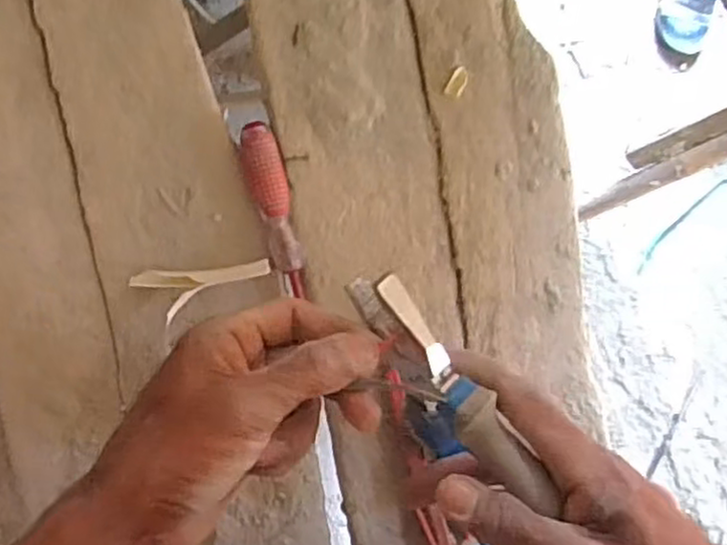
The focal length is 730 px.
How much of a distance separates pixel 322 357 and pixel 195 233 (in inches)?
6.13

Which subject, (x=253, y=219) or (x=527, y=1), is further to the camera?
(x=527, y=1)

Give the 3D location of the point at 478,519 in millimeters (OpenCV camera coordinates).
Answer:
(48, 105, 312)

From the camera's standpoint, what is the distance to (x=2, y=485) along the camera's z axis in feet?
1.38

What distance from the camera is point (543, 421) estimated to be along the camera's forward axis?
1.028 feet

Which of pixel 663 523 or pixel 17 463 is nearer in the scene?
pixel 663 523

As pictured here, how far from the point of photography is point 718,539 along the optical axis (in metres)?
1.77

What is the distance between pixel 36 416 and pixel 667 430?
1.57 meters

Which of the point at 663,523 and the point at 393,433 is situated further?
the point at 393,433

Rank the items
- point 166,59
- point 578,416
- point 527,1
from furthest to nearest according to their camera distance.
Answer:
point 527,1 → point 578,416 → point 166,59

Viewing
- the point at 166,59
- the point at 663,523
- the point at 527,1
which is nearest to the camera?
the point at 663,523

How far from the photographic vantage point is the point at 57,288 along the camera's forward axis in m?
0.41

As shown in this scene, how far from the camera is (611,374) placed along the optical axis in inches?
65.66

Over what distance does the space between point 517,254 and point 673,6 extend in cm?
140.5

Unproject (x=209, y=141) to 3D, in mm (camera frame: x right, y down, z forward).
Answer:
(-90, -76, 417)

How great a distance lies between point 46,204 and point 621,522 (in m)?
0.34

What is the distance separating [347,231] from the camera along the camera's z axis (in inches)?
17.01

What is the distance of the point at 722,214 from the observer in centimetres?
166.2

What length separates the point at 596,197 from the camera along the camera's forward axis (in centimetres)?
145.1

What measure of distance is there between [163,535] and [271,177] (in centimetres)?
20.7

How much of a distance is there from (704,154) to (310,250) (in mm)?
1143

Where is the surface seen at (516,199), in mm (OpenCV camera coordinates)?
(91, -44, 442)

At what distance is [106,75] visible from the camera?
406 millimetres
